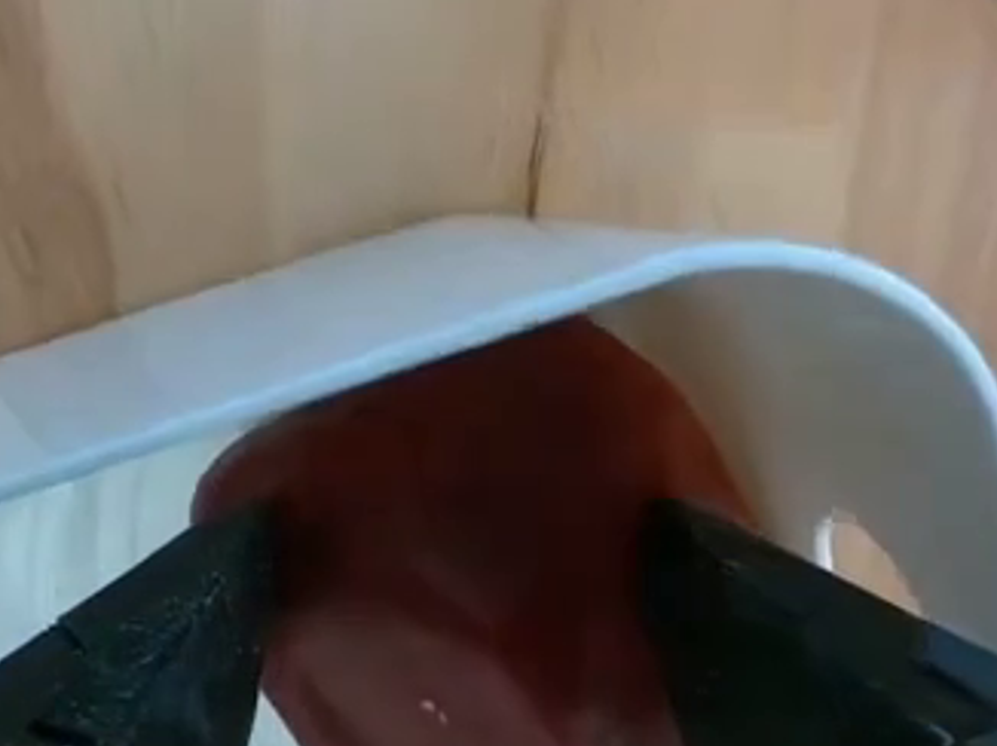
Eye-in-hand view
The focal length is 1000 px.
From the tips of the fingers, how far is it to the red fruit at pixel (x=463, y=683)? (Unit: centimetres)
~1.4 centimetres
